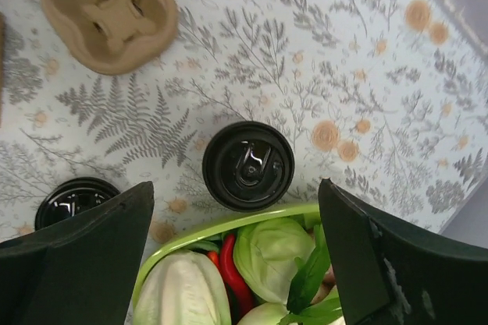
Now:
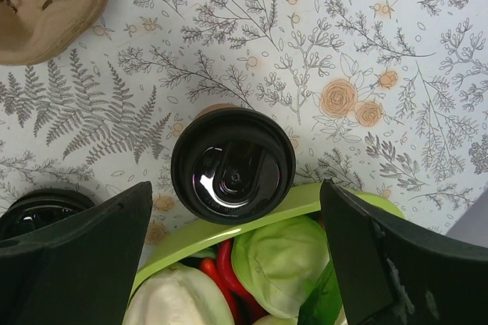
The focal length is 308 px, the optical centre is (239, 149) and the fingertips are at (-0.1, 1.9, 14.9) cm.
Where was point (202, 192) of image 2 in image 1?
[225, 179]
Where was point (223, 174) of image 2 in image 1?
[243, 166]
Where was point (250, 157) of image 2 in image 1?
[263, 156]
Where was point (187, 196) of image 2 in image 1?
[213, 182]
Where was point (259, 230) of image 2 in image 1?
[261, 223]
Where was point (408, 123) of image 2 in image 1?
[378, 163]
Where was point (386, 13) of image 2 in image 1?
[362, 78]
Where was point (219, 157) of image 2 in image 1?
[242, 152]
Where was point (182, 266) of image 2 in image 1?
[193, 251]
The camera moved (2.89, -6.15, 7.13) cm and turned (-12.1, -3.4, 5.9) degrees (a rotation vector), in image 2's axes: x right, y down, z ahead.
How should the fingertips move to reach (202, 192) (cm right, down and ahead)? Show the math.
In image 1: (225, 179)
Lens distortion: small
Without the rotation = (225, 179) rotated by (12.1, 3.4, -5.9) degrees = (243, 114)
Shift in y = 114 − 192 = -78 px
Pixels from centre = 114 − 149 = -35 px
Depth = (focal length × move down − pixels from centre × move ahead) / shift = (308 × (-6.15) − (-35) × 7.13) / (-78) = (-1894.2 − (-249.55)) / (-78) = -1644.65 / (-78) = 21.1 cm
Right of the camera = (x − centre x) × depth / focal length = (202 − 239) × 21.1 / 308 = -2.5 cm
Down from the camera = (y − centre y) × depth / focal length = (192 − 149) × 21.1 / 308 = 2.9 cm
From the fingertips = (right, down, depth) − fingertips = (-2.5, 2.9, 21.1) − (-0.1, 1.9, 14.9) = (-2.4, 1.0, 6.2) cm
Between the fingers? no
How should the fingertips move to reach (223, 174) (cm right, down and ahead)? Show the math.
In image 1: (243, 166)
Lens distortion: small
Without the rotation = (243, 166) rotated by (12.1, 3.4, -5.9) degrees = (260, 99)
Shift in y = 99 − 174 = -75 px
Pixels from centre = 99 − 149 = -50 px
Depth = (focal length × move down − pixels from centre × move ahead) / shift = (308 × (-6.15) − (-50) × 7.13) / (-75) = (-1894.2 − (-356.5)) / (-75) = -1537.7 / (-75) = 20.5 cm
Right of the camera = (x − centre x) × depth / focal length = (223 − 239) × 20.5 / 308 = -1.1 cm
Down from the camera = (y − centre y) × depth / focal length = (174 − 149) × 20.5 / 308 = 1.7 cm
From the fingertips = (right, down, depth) − fingertips = (-1.1, 1.7, 20.5) − (-0.1, 1.9, 14.9) = (-1.0, -0.2, 5.6) cm
Between the fingers? no
